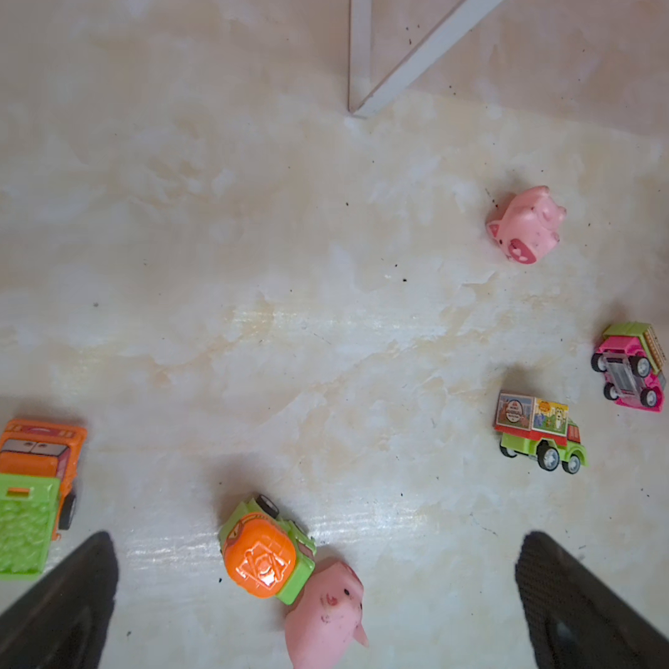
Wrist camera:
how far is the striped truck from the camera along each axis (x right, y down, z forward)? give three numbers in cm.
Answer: (12.5, 6.5, 24.0)
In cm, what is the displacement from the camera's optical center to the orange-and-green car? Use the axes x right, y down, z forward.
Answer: (-2.3, 9.7, 18.0)
